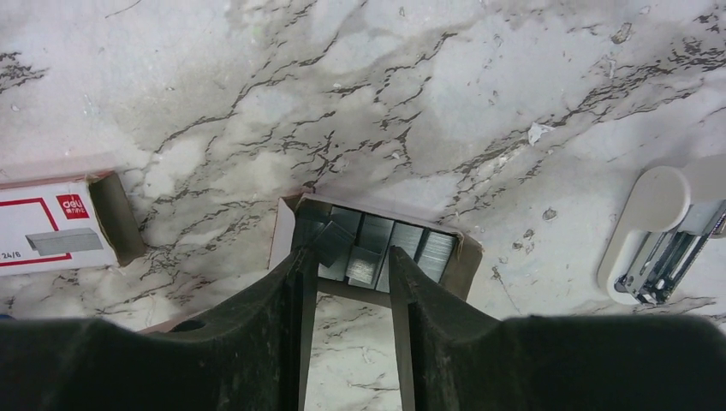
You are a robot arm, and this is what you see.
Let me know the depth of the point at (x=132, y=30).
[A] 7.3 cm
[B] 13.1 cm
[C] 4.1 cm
B
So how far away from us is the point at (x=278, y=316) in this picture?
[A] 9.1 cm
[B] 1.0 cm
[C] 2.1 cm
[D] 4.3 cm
A
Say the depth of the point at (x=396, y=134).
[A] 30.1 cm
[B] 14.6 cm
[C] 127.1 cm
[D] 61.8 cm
B
